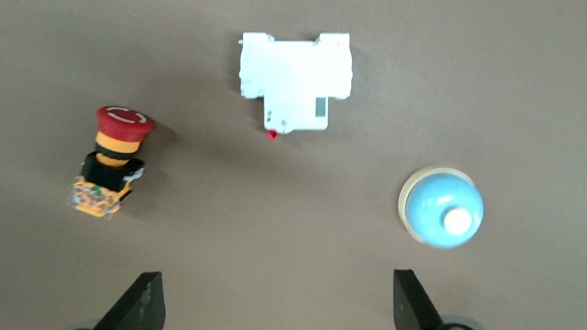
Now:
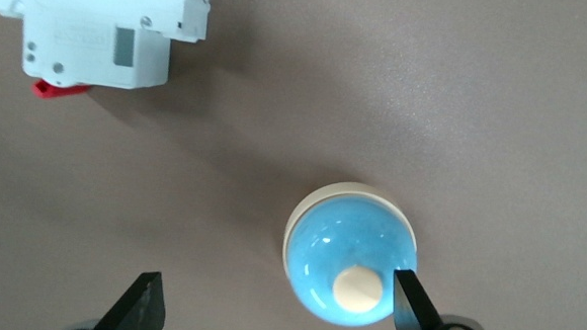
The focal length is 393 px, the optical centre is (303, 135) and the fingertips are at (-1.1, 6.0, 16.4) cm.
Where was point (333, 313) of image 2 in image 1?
[442, 238]
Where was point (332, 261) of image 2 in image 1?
[438, 208]
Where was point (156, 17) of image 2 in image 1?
[337, 90]
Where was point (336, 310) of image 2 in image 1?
[444, 236]
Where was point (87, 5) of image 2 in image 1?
[300, 87]
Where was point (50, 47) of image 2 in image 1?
[279, 112]
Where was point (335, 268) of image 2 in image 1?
[441, 212]
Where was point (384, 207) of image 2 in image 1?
[459, 176]
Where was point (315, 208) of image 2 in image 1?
[419, 182]
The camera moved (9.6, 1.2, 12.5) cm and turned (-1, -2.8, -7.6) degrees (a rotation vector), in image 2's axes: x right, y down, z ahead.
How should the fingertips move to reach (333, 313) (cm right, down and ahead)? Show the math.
Same point in image 1: (442, 238)
Lens distortion: small
With the camera's turn undone = (442, 238) rotated by (1, 2.8, 7.6) degrees = (448, 251)
Shift in x = 448 - 333 = 115 px
Pixels from centre = 448 - 303 = 145 px
Depth = (focal length * move right - pixels from centre * move ahead) / shift = (393 * 9.6 - 145 * 12.5) / 115 = (3772.8 - 1812.5) / 115 = 1960.3 / 115 = 17.0 cm
Right of the camera = (x - centre x) * depth / focal length = (333 - 303) * 17.0 / 393 = 1.3 cm
Down from the camera = (y - centre y) * depth / focal length = (313 - 135) * 17.0 / 393 = 7.7 cm
From the fingertips = (right, down, depth) - fingertips = (1.3, 7.7, 17.0) - (-1.1, 6.0, 16.4) = (2.4, 1.7, 0.6) cm
Would closing now pinch that exact spot? no
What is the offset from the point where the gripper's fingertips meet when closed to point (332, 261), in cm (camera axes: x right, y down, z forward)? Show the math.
Same point in image 1: (438, 208)
Lens distortion: small
With the camera's turn undone = (438, 208) rotated by (1, 2.8, 7.6) degrees = (449, 221)
Shift in x = 449 - 332 = 117 px
Pixels from centre = 449 - 303 = 146 px
Depth = (focal length * move right - pixels from centre * move ahead) / shift = (393 * 9.6 - 146 * 12.5) / 117 = (3772.8 - 1825) / 117 = 1947.8 / 117 = 16.6 cm
Right of the camera = (x - centre x) * depth / focal length = (332 - 303) * 16.6 / 393 = 1.2 cm
Down from the camera = (y - centre y) * depth / focal length = (261 - 135) * 16.6 / 393 = 5.3 cm
From the fingertips = (right, down, depth) - fingertips = (1.2, 5.3, 16.6) - (-1.1, 6.0, 16.4) = (2.3, -0.7, 0.2) cm
Would closing now pinch that exact spot? maybe
